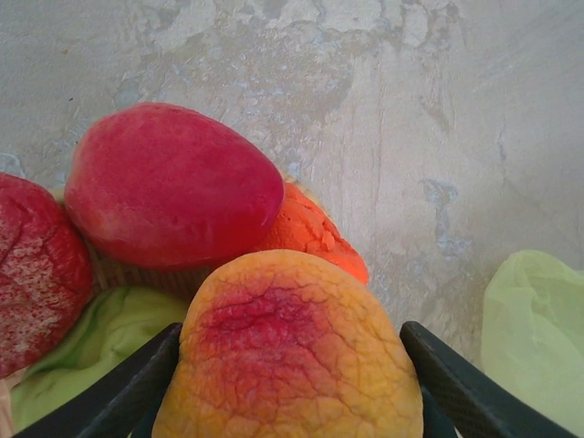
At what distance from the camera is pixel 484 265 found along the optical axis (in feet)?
0.830

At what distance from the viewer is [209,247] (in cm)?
10.7

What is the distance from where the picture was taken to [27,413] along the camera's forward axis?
99mm

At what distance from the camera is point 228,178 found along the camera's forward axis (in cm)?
10.6

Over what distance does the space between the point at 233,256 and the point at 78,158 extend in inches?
2.26

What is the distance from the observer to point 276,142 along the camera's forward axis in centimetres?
21.0

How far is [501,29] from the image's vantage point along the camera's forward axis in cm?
32.0

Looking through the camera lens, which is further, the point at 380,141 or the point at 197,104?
the point at 380,141

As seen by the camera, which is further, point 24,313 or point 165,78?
point 165,78

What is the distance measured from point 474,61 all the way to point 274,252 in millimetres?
297

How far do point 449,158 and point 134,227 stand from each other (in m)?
0.233

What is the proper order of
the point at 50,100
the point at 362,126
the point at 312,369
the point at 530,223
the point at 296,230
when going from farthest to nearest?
the point at 530,223
the point at 362,126
the point at 50,100
the point at 296,230
the point at 312,369

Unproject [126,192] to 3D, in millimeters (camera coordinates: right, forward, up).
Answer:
(-47, 102, 7)

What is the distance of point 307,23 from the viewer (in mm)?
237

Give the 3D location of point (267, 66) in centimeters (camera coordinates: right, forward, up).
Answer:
(-1.3, 21.8, 9.3)

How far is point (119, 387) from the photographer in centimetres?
6.3

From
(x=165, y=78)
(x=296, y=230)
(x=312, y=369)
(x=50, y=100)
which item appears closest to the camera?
(x=312, y=369)

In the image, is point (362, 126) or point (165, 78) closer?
point (165, 78)

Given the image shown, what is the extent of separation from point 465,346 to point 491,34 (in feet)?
0.878

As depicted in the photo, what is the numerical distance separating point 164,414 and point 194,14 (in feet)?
0.692

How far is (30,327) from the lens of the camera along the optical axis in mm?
94

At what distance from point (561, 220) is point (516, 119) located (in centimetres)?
9.4

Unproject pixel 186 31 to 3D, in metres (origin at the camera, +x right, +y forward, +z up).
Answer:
(-0.058, 0.203, 0.106)
